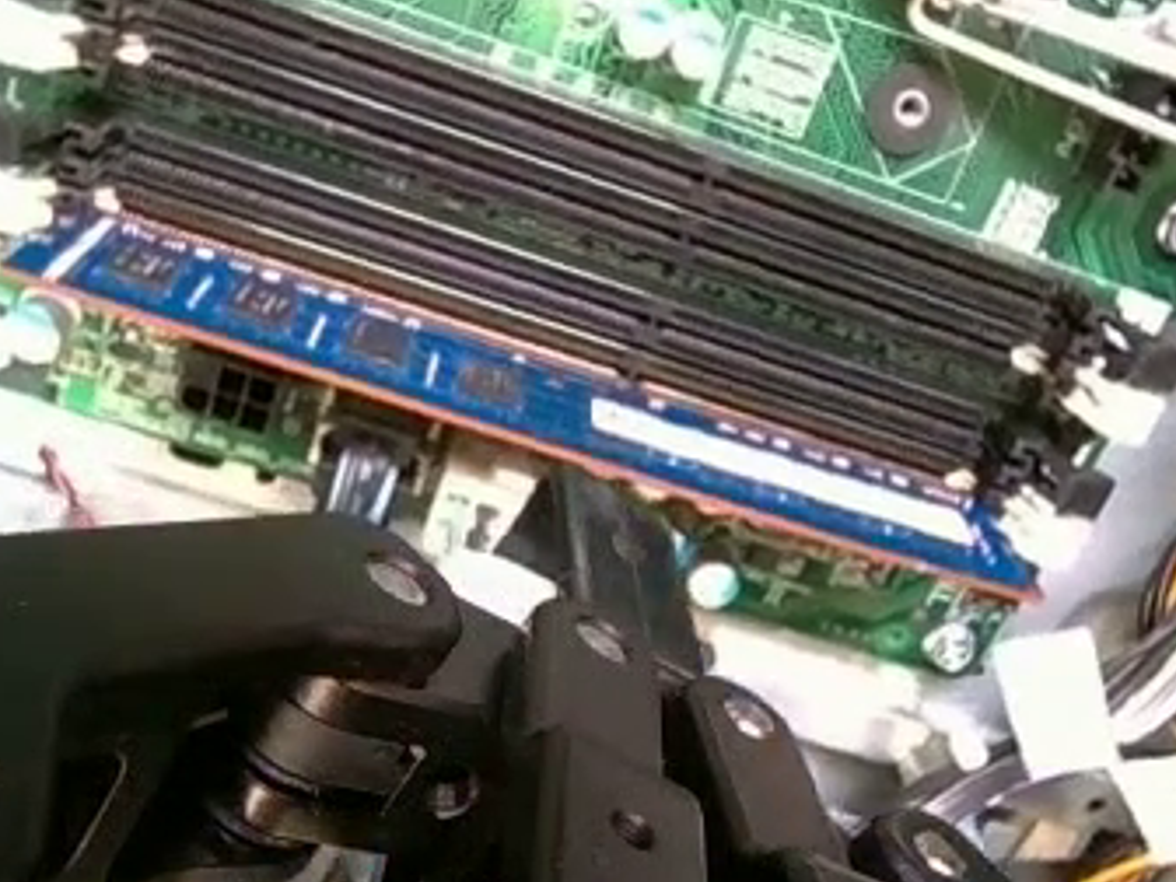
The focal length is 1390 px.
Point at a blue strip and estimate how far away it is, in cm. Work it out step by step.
Location: (134, 267)
Edges: (30, 238), (1013, 555)
Size in pixels = sqrt((1013 - 30)^2 + (555 - 238)^2) = 1033 px
Actual size: about 13.3 cm
Distance from the camera = focal length * actual size / size in pixels = 1390 * 13.3 / 1033 = 17.9 cm
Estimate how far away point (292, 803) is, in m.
0.106
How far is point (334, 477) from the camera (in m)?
0.190
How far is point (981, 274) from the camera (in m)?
0.193
